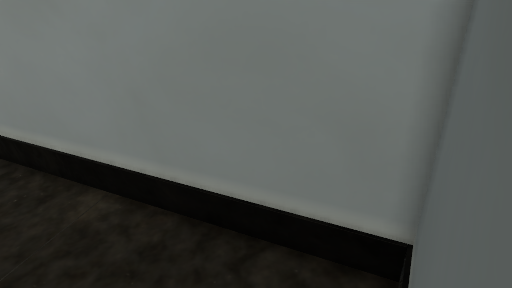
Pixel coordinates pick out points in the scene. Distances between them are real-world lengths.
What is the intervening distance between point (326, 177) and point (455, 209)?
316mm

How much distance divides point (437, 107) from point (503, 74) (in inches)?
10.69

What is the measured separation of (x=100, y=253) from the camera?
66.2cm

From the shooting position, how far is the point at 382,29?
15.60 inches

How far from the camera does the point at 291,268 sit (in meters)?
0.605

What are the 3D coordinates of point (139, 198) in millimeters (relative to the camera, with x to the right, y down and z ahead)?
(-261, 122, 778)

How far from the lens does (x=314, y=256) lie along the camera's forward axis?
62.4cm

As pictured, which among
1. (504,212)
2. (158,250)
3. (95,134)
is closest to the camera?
(504,212)

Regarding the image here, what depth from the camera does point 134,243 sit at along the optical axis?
26.70 inches

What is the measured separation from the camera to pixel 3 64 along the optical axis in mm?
759

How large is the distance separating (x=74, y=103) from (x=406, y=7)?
2.107 ft

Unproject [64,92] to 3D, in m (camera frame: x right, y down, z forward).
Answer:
(-0.395, -0.106, 0.715)

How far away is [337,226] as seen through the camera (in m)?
0.570

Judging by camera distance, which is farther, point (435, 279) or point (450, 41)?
point (450, 41)

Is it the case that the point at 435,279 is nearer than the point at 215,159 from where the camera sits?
Yes

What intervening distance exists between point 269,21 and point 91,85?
401 millimetres

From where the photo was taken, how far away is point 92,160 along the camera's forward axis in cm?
79.3

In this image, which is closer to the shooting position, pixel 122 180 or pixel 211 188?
pixel 211 188

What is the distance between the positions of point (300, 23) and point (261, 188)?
0.291 metres

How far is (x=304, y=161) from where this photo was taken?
0.538m

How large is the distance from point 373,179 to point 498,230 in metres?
0.386

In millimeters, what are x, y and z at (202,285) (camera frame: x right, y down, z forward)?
(-90, 239, 587)

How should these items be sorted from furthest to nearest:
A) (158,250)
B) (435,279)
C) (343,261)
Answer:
(158,250)
(343,261)
(435,279)
